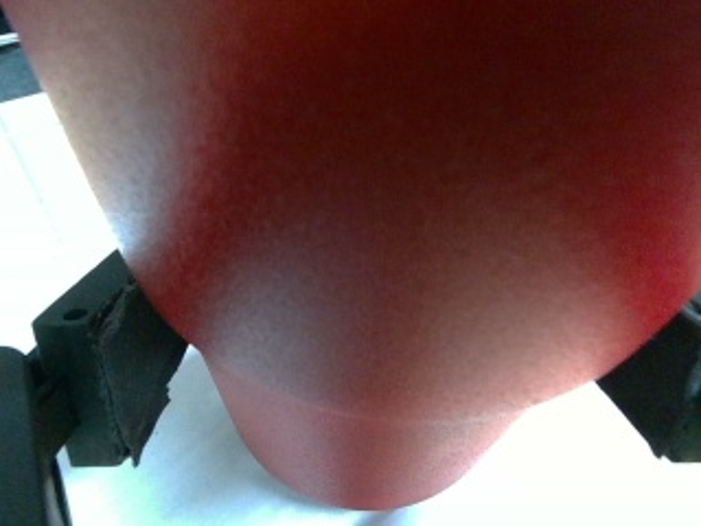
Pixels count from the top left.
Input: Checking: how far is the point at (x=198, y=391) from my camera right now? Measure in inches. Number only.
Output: 5.8
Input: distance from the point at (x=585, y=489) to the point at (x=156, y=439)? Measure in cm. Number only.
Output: 12.5
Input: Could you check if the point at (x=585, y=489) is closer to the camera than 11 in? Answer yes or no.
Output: Yes.
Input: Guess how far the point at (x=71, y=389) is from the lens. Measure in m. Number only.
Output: 0.069
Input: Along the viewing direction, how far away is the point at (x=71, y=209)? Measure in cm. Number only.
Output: 20.0
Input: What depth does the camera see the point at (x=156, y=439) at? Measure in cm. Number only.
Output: 13.5
